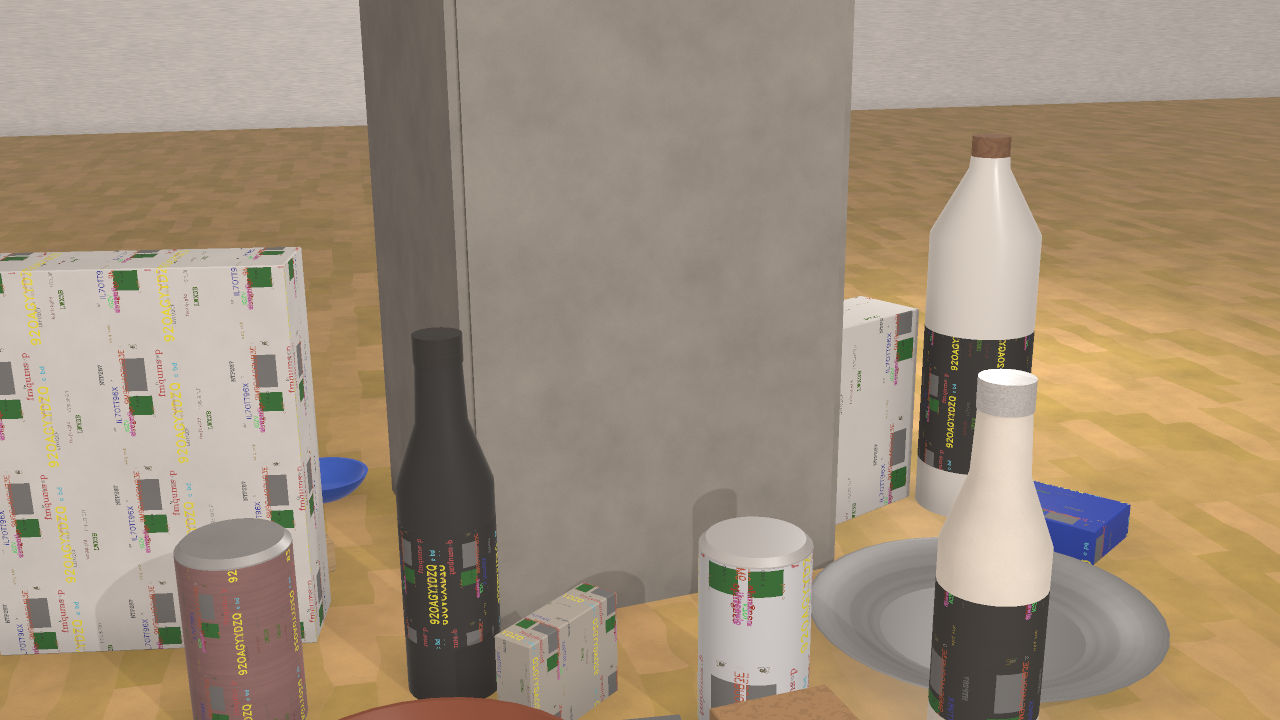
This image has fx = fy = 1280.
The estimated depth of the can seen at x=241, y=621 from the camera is 72.1 cm.
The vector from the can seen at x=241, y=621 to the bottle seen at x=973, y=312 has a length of 59.8 cm.
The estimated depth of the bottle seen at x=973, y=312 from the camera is 101.0 cm.
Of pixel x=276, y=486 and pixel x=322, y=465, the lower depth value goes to pixel x=276, y=486.
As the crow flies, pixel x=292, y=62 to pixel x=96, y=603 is 348.5 cm.
